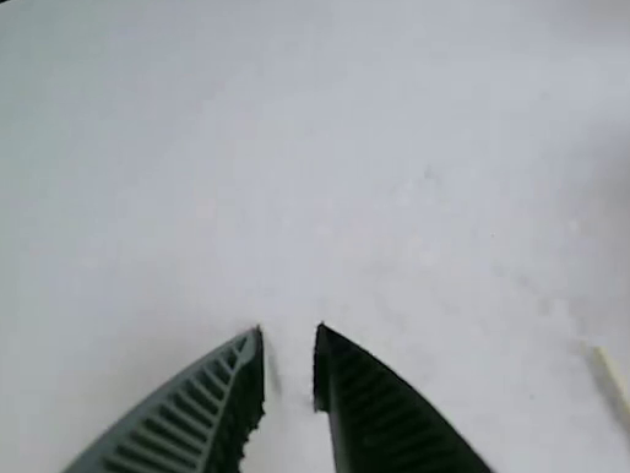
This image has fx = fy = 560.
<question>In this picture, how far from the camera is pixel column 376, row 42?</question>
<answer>25.7 centimetres</answer>
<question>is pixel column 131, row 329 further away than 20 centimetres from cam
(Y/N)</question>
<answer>Y</answer>
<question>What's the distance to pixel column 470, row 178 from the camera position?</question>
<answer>22.2 centimetres</answer>
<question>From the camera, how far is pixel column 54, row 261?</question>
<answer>26.0 centimetres</answer>
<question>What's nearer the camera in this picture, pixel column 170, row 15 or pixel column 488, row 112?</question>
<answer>pixel column 488, row 112</answer>
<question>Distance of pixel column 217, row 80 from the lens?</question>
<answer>27.4 centimetres</answer>
